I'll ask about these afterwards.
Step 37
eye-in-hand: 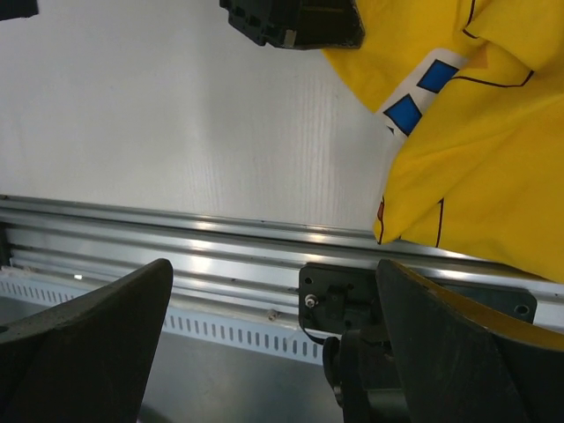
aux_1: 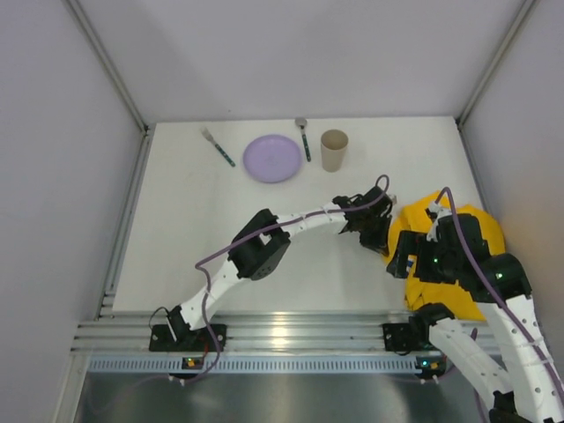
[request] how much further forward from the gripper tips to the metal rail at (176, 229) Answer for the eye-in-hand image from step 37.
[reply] approx. 0.147 meters
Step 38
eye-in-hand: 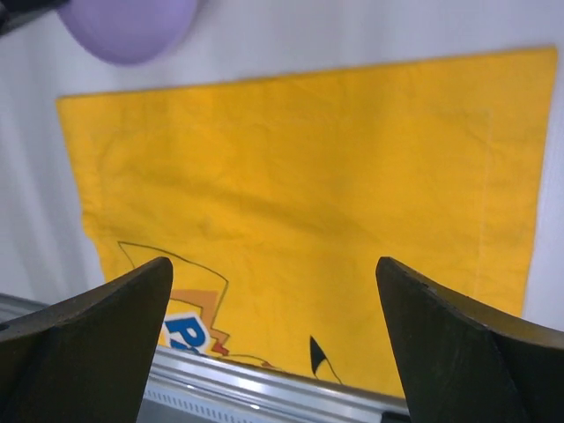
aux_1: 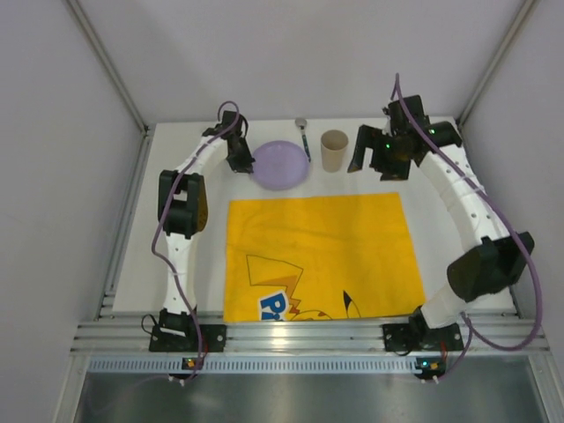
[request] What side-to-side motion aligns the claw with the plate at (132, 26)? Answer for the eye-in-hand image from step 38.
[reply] 0.159 meters to the left
